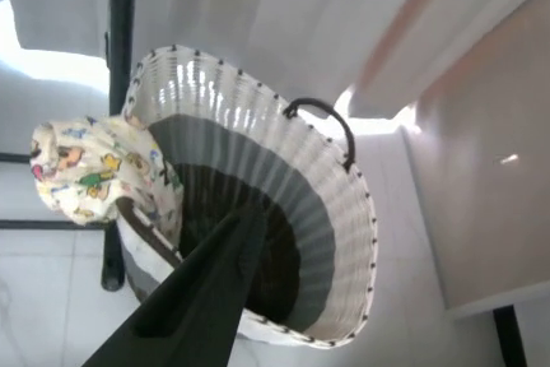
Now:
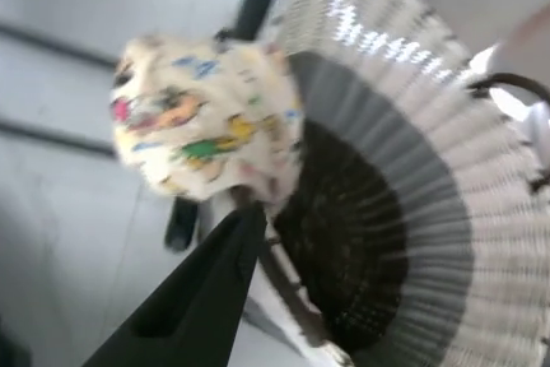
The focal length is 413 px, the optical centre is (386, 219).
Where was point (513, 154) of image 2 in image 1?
[328, 149]
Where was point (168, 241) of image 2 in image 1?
[104, 283]
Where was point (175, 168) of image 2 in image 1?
[81, 200]
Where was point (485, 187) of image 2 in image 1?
[324, 179]
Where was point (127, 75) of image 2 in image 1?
[38, 150]
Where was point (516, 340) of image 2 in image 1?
[360, 273]
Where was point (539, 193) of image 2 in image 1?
[350, 170]
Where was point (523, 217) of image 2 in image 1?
[349, 190]
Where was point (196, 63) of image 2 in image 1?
[74, 131]
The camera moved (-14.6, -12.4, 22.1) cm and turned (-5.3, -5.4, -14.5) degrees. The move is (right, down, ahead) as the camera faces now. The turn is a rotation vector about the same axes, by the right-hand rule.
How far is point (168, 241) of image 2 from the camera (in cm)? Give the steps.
Same point in image 1: (104, 283)
Lens distortion: small
Corrected for the turn = (104, 283) rotated by (5.3, 5.4, 14.5) degrees = (156, 179)
Parallax in y = 179 - 241 = -62 px
Pixels from centre = 179 - 219 = -40 px
Depth = (focal length * move down - pixels from centre * move ahead) / parallax = (413 * (-12.4) - (-40) * 22.1) / (-62) = (-5121.2 - (-884)) / (-62) = -4237.2 / (-62) = 68.3 cm
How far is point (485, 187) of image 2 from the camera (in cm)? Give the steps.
Same point in image 1: (324, 179)
Lens distortion: small
Corrected for the turn = (324, 179) rotated by (5.3, 5.4, 14.5) degrees = (379, 131)
Parallax in x = 379 - 485 = -106 px
Pixels from centre = 379 - 386 = -7 px
Depth = (focal length * move right - pixels from centre * move ahead) / parallax = (413 * (-14.6) - (-7) * 22.1) / (-106) = (-6029.8 - (-154.7)) / (-106) = -5875.1 / (-106) = 55.4 cm
